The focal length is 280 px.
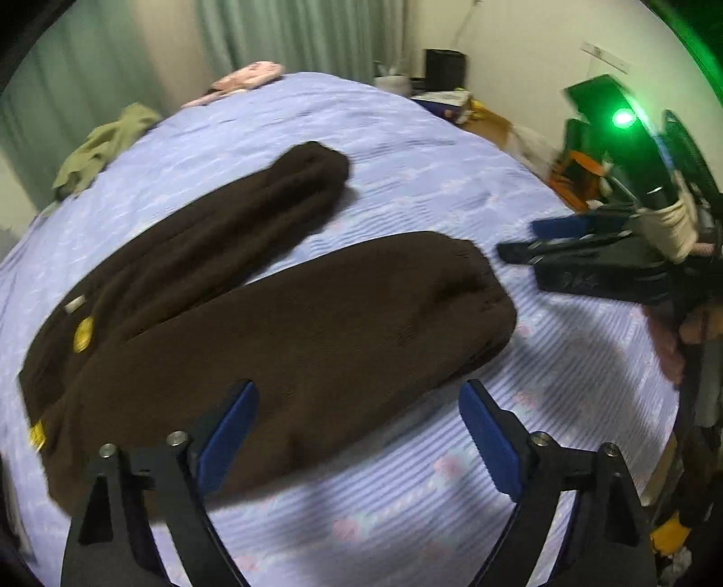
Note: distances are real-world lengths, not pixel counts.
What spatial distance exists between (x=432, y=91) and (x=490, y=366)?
2.330m

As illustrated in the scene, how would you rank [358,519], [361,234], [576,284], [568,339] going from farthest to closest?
[361,234], [568,339], [358,519], [576,284]

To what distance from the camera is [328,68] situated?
1.521 metres

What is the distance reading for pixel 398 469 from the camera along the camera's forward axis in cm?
17.3

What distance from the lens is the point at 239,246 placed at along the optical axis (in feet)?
0.858

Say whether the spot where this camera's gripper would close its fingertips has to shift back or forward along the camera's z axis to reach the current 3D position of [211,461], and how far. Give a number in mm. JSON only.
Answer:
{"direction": "back", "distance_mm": 68}

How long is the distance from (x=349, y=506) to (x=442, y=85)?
247.7cm

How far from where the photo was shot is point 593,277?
0.318ft

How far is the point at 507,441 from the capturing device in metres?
0.068

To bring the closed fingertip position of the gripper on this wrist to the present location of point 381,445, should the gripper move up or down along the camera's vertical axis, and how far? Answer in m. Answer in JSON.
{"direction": "down", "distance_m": 0.066}

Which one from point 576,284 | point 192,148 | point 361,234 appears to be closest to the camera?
point 576,284

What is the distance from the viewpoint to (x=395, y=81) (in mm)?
1678

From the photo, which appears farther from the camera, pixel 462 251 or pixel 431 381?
pixel 462 251

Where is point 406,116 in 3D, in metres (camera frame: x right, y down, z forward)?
(0.106, -0.416, 0.499)

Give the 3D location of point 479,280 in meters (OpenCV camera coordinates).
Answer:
(0.086, -0.018, 0.182)

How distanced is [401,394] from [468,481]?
95 millimetres

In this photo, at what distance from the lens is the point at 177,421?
0.504 feet

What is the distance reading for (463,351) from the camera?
16.4 cm

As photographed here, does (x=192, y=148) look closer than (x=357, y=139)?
No

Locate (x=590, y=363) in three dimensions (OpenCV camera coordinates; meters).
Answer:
(0.232, 0.057, 0.199)

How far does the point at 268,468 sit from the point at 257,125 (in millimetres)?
633

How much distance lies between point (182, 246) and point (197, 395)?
0.181m

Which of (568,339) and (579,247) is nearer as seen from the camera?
(579,247)

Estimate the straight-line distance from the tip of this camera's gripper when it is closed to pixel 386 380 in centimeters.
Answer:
3.8

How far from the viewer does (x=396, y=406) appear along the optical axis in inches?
6.19

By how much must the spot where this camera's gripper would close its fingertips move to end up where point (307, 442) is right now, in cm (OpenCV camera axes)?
(-3.0, 4.6, 2.0)

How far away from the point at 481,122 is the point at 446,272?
2263mm
